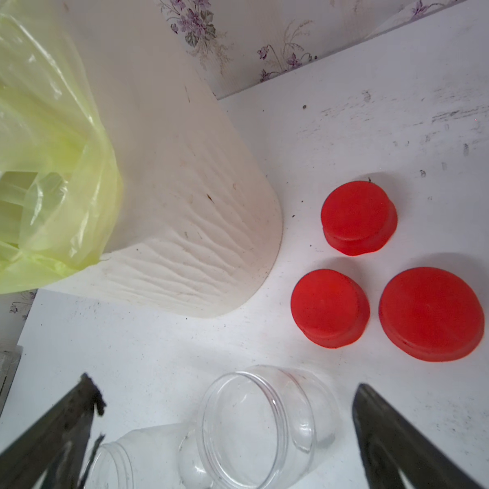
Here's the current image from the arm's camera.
would 140mm of forward travel leave the gripper short of the red cap at pixel (431, 314)
Write 1 for yes and 0 for no.
Answer:
0
The red cap at pixel (431, 314), relative to the gripper: left side or right side?
Answer:
right
